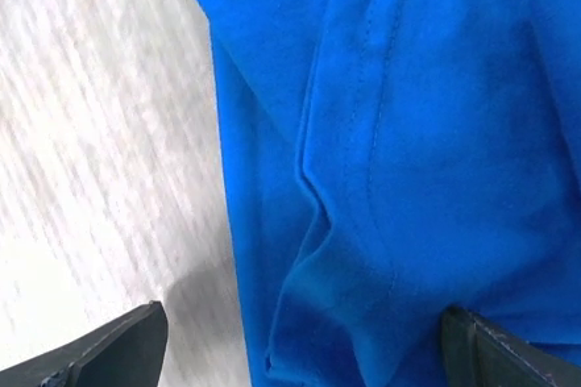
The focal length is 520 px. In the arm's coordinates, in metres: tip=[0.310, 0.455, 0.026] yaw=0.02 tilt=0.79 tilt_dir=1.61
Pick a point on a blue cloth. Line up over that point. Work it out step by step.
Blue cloth: pixel (485, 128)
Where the gripper would land: (303, 320)
Gap right in the picture ≈ 0.049 m
Gap up in the picture ≈ 0.053 m
Picture right, in the arm's axes = (cos(yaw), sin(yaw)) = (cos(0.02), sin(0.02)) = (1.000, 0.020)
Picture up, in the arm's axes = (-sin(yaw), cos(yaw)) = (-0.020, 1.000)
Move = gap right · picture right + gap up · picture up = 0.049 · (1.000, 0.020) + 0.053 · (-0.020, 1.000) = (0.048, 0.054) m
New position = tip + move = (0.310, 0.455) + (0.048, 0.054) = (0.358, 0.509) m
Length of the move = √(0.048² + 0.054²) = 0.072 m
Lined up before moving (within 0.02 m)? 0.072 ≥ 0.02, so no
